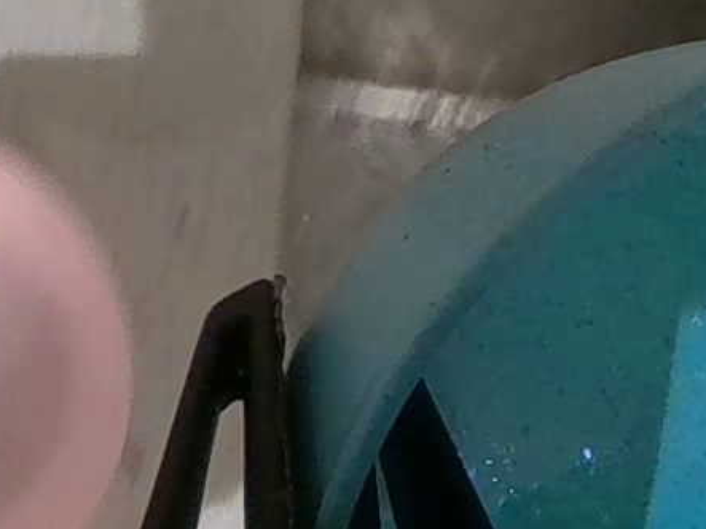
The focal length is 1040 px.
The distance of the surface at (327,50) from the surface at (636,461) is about 0.181 m.
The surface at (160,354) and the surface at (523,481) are 0.149 m apart.
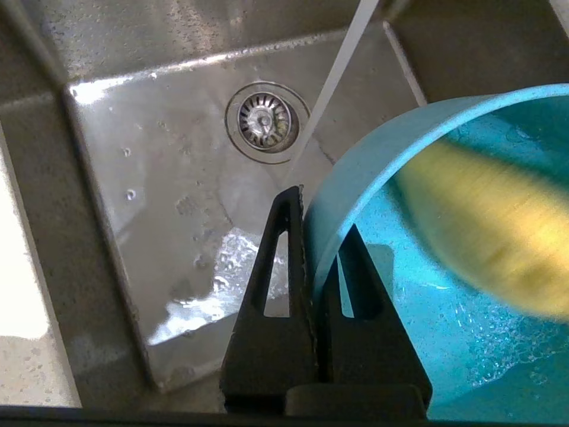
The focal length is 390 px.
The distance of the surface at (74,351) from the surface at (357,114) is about 0.446 m.
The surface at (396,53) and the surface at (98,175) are 0.437 m apart.
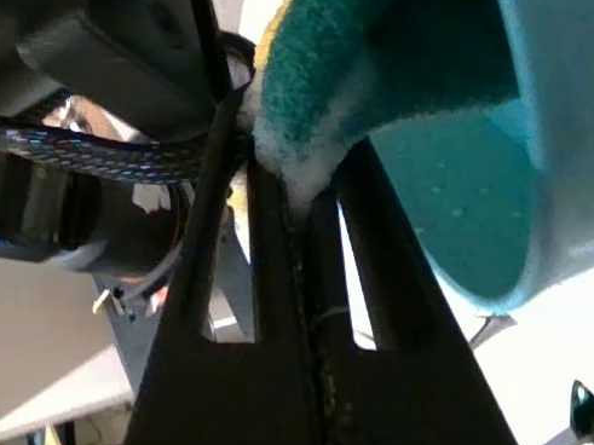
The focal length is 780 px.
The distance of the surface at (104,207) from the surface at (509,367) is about 0.790 m.
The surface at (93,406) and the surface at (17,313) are 0.305 m apart.
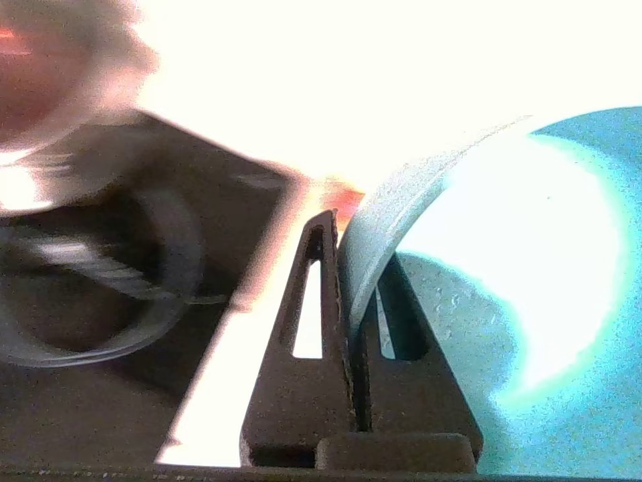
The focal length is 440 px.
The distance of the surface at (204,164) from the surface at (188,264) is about 0.105 m.
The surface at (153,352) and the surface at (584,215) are 0.339 m apart.
